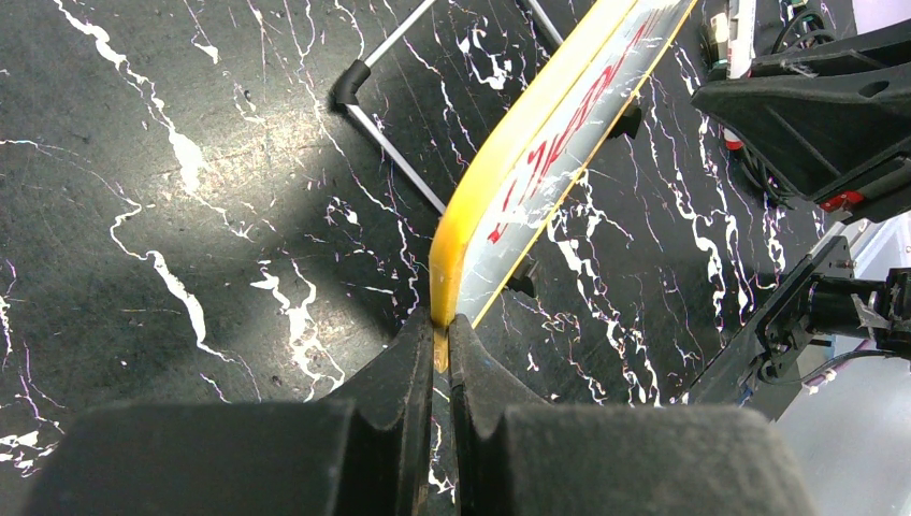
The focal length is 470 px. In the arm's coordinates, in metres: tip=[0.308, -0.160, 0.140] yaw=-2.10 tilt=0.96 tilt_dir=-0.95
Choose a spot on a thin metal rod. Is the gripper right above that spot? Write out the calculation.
Thin metal rod: pixel (356, 112)
Spot straight below the gripper: (330, 288)
Offset right in the image ≈ 0.013 m
Offset up in the image ≈ 0.097 m
Image right, in the arm's axes = (cos(yaw), sin(yaw)) = (cos(-2.10), sin(-2.10)) = (-0.505, -0.863)
Image up, in the arm's axes = (-sin(yaw), cos(yaw)) = (0.863, -0.505)
Move = offset right × image right + offset up × image up = 0.013 × (-0.505, -0.863) + 0.097 × (0.863, -0.505) = (0.077, -0.060) m
Target = tip + move = (0.308, -0.160) + (0.077, -0.060) = (0.385, -0.220) m
Distance to move = √(0.077² + (-0.060)²) = 0.098 m
Lined up (within 0.02 m)? 0.098 ≥ 0.02, so no
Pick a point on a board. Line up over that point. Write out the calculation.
Board: pixel (520, 147)
Spot straight below the gripper: (330, 288)
Offset right in the image ≈ -0.023 m, ignoring height (the point only appears right of the landing spot because of the viewpoint)
Offset up in the image ≈ 0.040 m
Image right, in the arm's axes = (cos(yaw), sin(yaw)) = (cos(-2.10), sin(-2.10)) = (-0.505, -0.863)
Image up, in the arm's axes = (-sin(yaw), cos(yaw)) = (0.863, -0.505)
Move = offset right × image right + offset up × image up = -0.023 × (-0.505, -0.863) + 0.040 × (0.863, -0.505) = (0.046, 0.000) m
Target = tip + move = (0.308, -0.160) + (0.046, 0.000) = (0.354, -0.160) m
Distance to move = √(0.046² + 0.000²) = 0.046 m
Already lined up (within 0.02 m)? 0.046 ≥ 0.02, so no
